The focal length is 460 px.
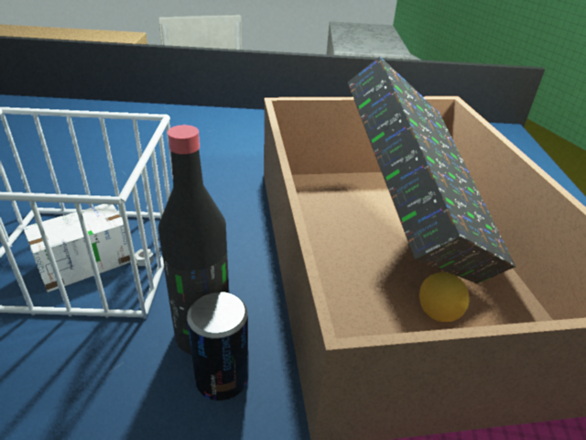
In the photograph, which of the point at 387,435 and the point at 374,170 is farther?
the point at 374,170

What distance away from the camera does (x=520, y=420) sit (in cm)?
53.9

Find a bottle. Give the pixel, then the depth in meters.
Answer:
(190, 235), 0.490 meters

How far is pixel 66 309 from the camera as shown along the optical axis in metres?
0.638

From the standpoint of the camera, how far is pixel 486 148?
83.0 centimetres

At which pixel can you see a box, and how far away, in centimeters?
[428, 178], 58.7 centimeters

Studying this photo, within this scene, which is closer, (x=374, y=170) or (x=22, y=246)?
(x=22, y=246)

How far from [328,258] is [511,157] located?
346mm

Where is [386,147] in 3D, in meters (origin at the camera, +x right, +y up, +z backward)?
(0.132, 0.102, -0.644)

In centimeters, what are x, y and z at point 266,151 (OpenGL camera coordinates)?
(-5.1, 13.2, -88.7)

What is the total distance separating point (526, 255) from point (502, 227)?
3.01 inches

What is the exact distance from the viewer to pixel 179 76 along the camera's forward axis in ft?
4.014

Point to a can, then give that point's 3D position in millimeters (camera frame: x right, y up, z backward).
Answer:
(219, 345), at (-78, -133, -486)

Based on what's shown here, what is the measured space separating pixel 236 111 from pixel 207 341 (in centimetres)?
88.2

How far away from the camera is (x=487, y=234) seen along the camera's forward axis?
25.42 inches

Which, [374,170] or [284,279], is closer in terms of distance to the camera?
[284,279]

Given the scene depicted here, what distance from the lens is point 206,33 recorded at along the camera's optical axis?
239.7 centimetres

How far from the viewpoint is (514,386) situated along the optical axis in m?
0.491

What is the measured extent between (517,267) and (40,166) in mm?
948

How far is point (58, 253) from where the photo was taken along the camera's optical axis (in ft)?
2.155
